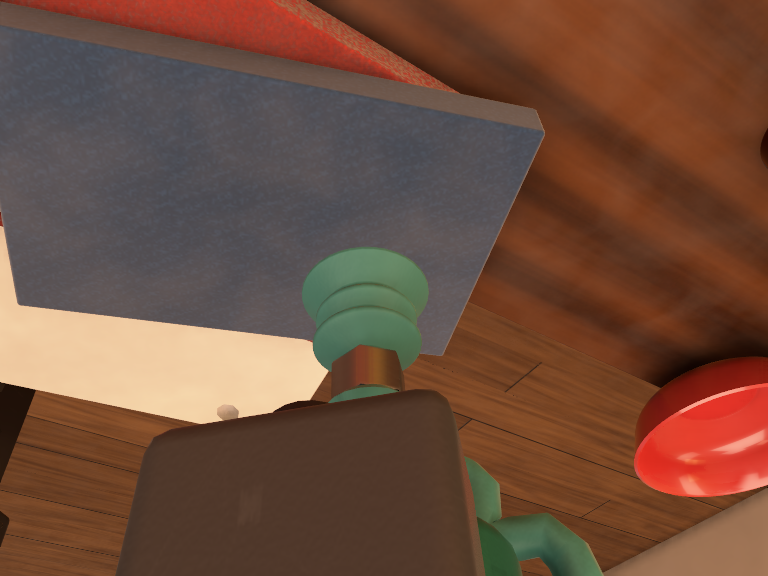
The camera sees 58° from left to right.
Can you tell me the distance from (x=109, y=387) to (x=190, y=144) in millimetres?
259

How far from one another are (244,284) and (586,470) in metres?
1.968

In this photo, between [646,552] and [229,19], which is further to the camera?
[646,552]

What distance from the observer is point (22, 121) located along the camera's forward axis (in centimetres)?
29.2

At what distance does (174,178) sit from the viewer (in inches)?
12.44

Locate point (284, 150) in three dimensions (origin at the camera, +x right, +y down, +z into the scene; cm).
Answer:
(-4.5, -6.2, 30.8)

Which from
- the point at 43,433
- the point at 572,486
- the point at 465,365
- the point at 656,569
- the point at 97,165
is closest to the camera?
the point at 97,165

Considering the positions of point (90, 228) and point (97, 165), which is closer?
point (97, 165)

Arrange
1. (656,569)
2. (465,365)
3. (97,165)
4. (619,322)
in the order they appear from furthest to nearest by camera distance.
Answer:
(656,569) → (465,365) → (619,322) → (97,165)

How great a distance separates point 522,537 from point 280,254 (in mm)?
273

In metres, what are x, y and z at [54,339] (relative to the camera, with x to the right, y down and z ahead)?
(-0.219, 0.034, 0.456)

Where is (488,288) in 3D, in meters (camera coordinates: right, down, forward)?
(0.068, 0.000, 0.446)

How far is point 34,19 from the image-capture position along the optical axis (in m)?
0.273

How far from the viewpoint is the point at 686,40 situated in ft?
1.091

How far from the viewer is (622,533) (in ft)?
7.997

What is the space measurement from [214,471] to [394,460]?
0.056 ft

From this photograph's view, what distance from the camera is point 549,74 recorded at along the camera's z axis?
342 millimetres

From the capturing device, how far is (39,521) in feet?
7.136

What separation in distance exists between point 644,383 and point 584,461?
388 millimetres

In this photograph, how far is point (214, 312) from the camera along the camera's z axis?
0.379 metres

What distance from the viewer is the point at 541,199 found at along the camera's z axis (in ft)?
1.301

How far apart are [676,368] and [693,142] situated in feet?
0.674

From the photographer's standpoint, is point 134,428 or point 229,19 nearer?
point 229,19
